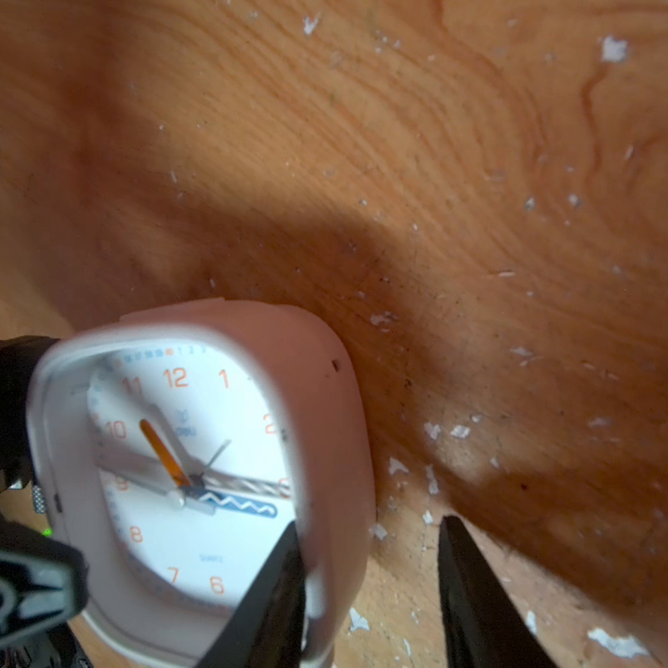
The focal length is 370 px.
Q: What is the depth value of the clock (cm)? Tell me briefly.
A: It's 11.2 centimetres away.
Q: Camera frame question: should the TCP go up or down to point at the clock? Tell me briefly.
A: Up, in the camera frame.
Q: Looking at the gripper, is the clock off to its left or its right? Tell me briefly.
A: Going by the photo, left.
